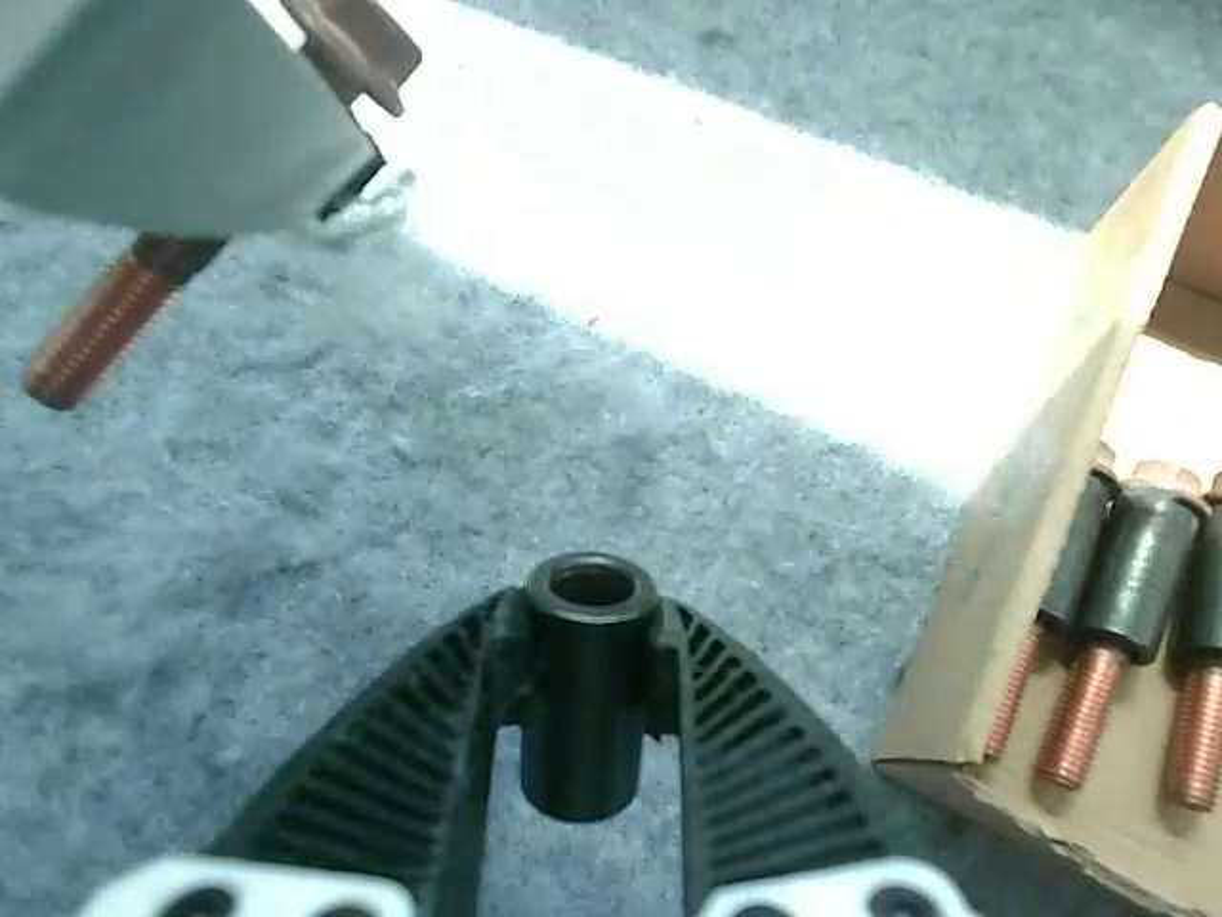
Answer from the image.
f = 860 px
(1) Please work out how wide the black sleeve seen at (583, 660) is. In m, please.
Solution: 0.015
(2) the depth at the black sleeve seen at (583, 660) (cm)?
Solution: 10.6
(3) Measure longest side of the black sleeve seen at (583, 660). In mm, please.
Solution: 36
